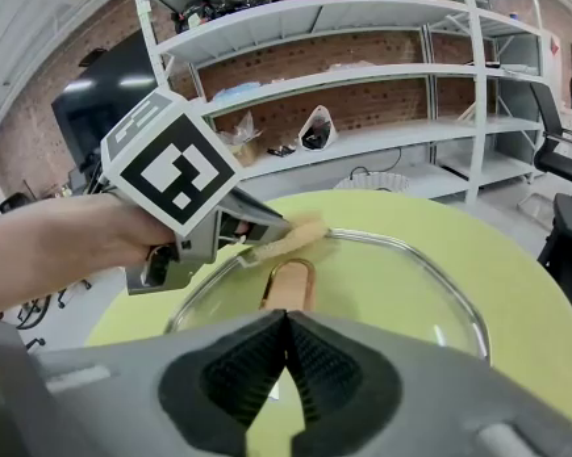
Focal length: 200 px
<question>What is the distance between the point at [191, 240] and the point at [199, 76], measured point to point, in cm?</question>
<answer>184.5</answer>
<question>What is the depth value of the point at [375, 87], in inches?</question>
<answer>55.5</answer>
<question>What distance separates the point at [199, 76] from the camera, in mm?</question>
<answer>1303</answer>
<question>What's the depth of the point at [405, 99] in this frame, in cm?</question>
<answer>144.9</answer>
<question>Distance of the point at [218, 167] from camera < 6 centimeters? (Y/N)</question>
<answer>N</answer>
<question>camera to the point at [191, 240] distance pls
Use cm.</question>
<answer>13.4</answer>
